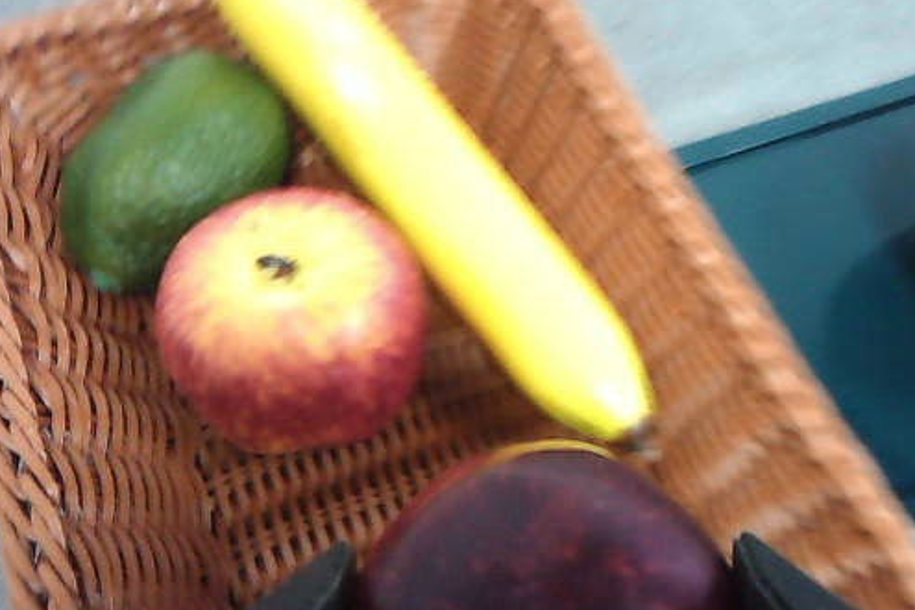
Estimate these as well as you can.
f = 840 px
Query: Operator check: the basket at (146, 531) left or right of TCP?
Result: left
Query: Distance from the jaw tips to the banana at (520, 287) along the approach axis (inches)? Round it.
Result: 5 in
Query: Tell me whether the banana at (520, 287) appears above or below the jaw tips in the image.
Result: above
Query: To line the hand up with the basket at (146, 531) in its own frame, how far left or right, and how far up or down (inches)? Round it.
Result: left by 4 in and down by 2 in
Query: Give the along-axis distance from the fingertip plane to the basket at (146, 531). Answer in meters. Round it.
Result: 0.08 m
